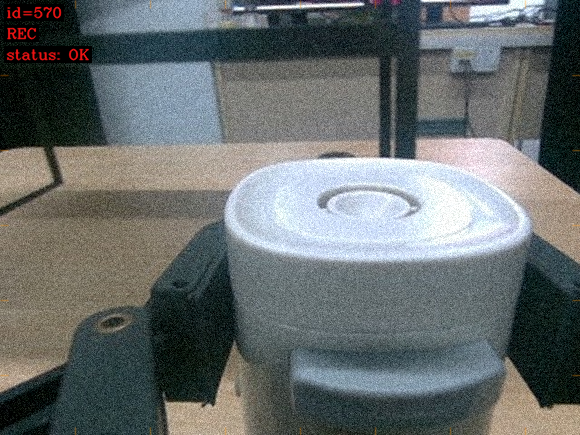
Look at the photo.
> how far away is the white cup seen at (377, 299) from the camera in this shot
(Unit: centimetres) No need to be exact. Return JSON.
{"result_cm": 6}
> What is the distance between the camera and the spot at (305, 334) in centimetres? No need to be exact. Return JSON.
{"result_cm": 6}
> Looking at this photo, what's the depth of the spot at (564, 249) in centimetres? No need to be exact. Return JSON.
{"result_cm": 29}
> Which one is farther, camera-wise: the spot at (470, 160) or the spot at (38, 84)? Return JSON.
{"result": "spot at (38, 84)"}
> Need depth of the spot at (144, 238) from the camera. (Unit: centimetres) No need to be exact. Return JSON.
{"result_cm": 36}
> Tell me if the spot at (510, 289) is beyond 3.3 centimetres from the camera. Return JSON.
{"result": true}
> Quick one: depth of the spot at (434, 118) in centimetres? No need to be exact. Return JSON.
{"result_cm": 155}
